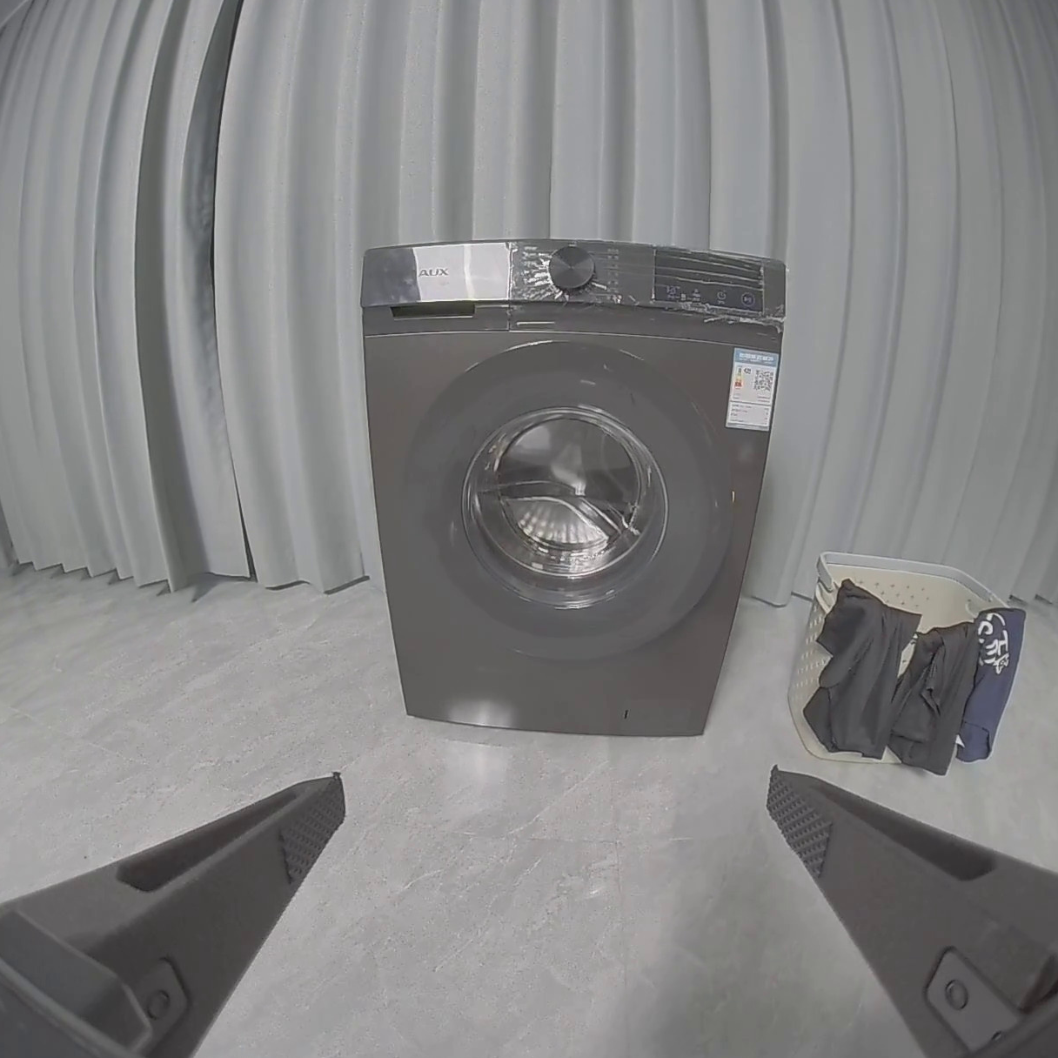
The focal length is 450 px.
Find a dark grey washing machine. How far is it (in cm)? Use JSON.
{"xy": [567, 404], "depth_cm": 59.8}
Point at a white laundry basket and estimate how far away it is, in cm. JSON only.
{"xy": [944, 594], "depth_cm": 79.0}
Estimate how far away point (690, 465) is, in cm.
58.5
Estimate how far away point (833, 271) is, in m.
0.920
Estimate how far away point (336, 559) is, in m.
1.317
